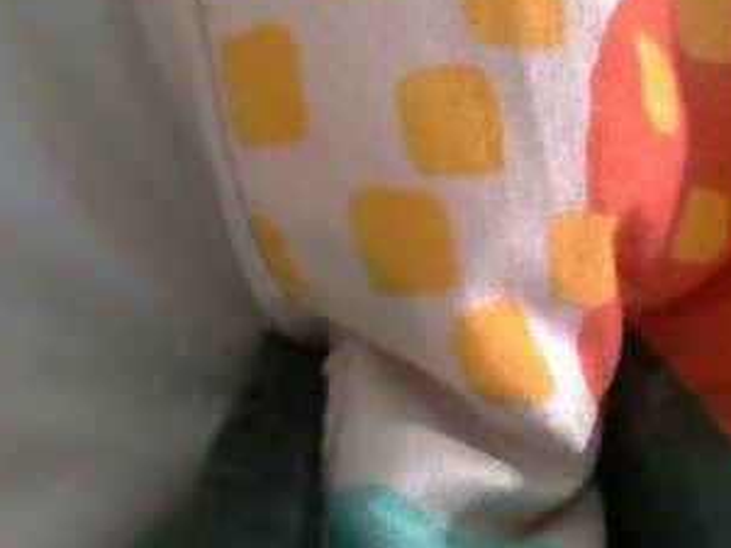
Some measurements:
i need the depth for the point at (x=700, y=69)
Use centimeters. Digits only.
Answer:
8.6
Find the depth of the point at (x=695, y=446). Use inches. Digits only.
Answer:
3.0
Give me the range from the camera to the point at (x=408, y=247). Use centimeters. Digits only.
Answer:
7.4
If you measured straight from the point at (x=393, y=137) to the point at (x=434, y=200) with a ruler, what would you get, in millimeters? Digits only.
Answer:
6
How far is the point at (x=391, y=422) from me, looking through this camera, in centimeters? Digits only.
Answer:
7.7
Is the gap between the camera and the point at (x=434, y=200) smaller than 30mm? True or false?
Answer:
false
